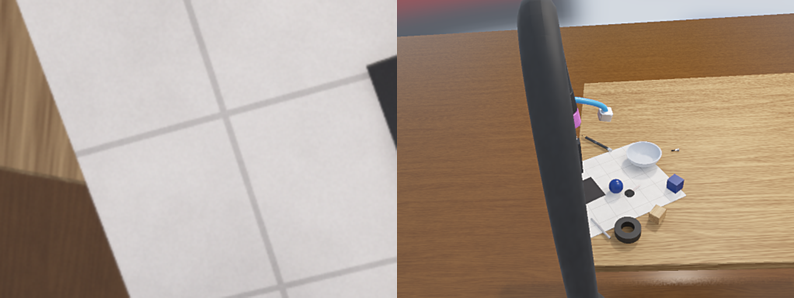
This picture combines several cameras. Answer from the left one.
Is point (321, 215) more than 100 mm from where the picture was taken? yes
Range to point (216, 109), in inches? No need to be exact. ~8 in
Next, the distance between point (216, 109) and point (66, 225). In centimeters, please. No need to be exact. ~111 cm
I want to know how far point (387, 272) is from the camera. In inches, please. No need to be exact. ~8 in
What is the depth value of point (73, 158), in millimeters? ~209 mm
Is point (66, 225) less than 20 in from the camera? no
